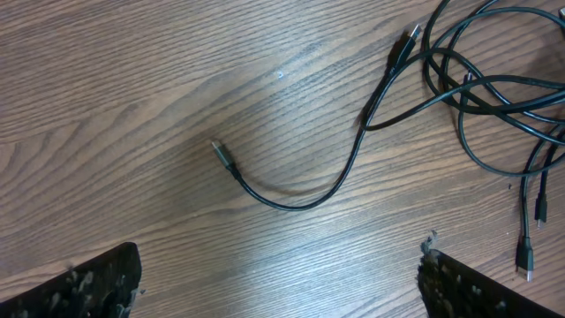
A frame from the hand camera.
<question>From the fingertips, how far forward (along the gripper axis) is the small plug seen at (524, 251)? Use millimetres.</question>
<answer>175</answer>
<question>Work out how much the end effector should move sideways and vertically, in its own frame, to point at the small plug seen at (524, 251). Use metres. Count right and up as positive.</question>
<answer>(+0.276, -0.164)</answer>
